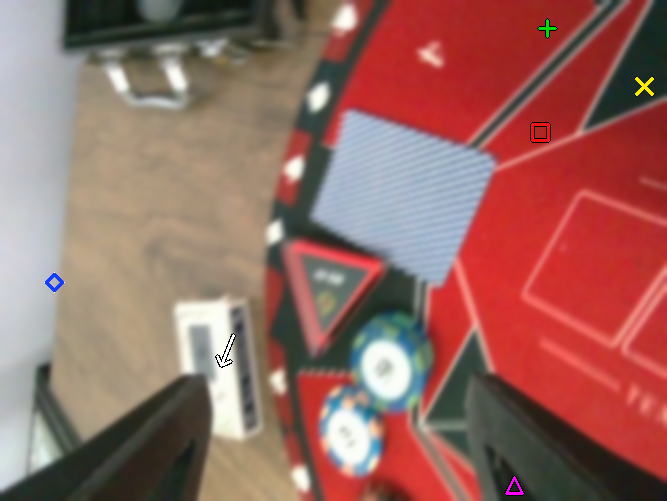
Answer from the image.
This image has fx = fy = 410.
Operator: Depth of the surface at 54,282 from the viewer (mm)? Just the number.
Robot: 564
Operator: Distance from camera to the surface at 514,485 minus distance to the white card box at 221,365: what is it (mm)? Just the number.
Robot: -190
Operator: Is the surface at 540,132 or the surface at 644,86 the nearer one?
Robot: surface at 644,86
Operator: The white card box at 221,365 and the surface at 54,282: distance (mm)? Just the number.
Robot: 433
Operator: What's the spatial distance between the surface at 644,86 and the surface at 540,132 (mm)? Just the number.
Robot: 34
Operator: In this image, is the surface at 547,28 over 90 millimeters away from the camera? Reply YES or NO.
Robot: YES
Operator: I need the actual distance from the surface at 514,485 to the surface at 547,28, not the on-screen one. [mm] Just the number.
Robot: 158
